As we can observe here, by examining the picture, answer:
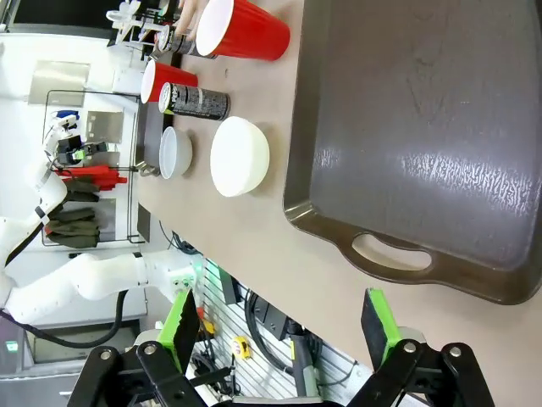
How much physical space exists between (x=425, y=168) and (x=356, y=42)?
162 millimetres

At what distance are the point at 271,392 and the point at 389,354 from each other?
2.365 ft

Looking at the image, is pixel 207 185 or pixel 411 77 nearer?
pixel 411 77

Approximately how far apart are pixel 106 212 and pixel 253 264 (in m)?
3.728

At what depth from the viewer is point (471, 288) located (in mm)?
196

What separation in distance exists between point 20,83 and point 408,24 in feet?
13.867

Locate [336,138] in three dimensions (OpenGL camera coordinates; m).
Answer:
(0.072, 0.079, -0.329)

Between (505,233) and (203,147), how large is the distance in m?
0.540

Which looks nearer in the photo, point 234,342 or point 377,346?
point 377,346

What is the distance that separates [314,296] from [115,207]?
3860 mm

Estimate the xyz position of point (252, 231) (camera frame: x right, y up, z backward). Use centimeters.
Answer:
(-2.9, -3.4, -47.0)

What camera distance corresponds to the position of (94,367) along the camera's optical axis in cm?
7.9

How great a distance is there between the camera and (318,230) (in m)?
0.333

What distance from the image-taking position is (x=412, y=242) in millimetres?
264

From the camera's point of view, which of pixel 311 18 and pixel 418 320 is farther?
pixel 311 18

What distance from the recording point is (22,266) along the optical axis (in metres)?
3.031

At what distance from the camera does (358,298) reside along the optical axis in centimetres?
31.6

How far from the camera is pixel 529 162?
0.173m

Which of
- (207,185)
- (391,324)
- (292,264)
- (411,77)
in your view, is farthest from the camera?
(207,185)

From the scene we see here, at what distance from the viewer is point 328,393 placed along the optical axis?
1.757ft

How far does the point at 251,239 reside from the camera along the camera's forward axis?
1.554 feet

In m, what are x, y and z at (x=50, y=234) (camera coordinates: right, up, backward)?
(-2.748, -0.304, -3.114)

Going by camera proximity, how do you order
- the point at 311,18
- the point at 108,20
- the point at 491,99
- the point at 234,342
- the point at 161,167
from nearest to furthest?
the point at 491,99
the point at 311,18
the point at 161,167
the point at 234,342
the point at 108,20
